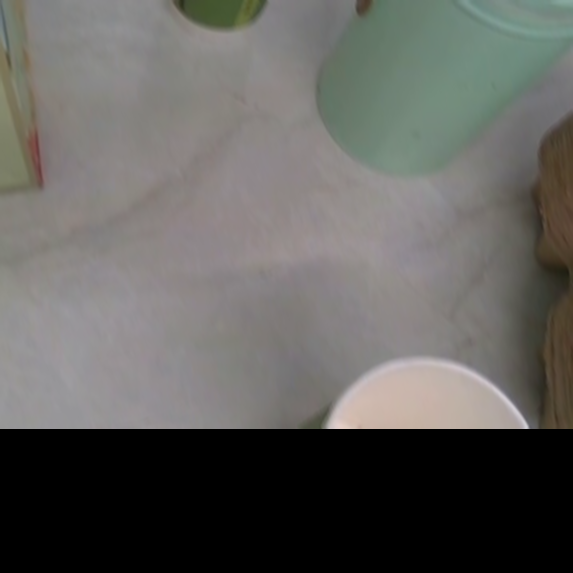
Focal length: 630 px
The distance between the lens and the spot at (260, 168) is 38.0 centimetres.
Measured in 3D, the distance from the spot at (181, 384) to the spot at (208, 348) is 2.4 centimetres.
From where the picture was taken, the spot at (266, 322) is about 34.3 centimetres away.
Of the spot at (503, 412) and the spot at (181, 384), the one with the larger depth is the spot at (181, 384).
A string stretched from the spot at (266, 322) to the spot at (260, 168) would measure 9.4 centimetres.
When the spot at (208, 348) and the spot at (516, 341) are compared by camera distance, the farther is the spot at (516, 341).
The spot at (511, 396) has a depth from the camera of 36.6 centimetres.
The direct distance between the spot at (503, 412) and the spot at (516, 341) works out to 14.6 centimetres.
